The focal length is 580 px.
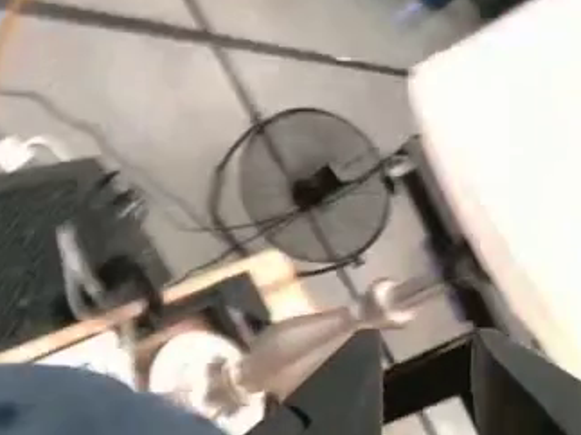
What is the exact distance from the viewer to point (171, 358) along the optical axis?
0.523 m

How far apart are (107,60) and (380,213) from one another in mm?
1050

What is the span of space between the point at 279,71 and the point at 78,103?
1.220m

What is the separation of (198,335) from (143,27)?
6.531 ft

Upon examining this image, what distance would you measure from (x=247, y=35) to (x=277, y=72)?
22.1 centimetres

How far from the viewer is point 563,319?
259 millimetres

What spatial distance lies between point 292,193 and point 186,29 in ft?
3.162

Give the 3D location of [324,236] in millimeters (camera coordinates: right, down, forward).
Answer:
(120, 65, 1970)

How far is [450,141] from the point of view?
274 millimetres

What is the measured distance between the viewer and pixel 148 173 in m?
1.921

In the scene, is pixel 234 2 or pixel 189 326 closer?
pixel 189 326

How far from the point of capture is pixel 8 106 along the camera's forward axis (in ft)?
5.490

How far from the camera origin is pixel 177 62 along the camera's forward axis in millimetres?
2356

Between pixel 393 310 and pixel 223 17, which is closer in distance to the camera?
pixel 393 310

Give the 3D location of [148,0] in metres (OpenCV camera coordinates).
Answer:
(-0.549, -0.852, 2.430)

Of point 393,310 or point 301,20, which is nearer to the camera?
point 393,310

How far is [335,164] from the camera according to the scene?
6.271 ft

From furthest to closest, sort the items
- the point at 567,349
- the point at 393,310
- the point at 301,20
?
the point at 301,20
the point at 393,310
the point at 567,349

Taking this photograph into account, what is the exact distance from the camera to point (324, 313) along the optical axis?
0.463 meters

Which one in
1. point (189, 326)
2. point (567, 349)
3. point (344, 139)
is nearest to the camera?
point (567, 349)

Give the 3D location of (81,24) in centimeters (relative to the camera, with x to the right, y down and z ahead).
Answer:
(-68.4, -64.2, 207.8)

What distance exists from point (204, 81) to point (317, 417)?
2434 mm

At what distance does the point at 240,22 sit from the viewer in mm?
2855
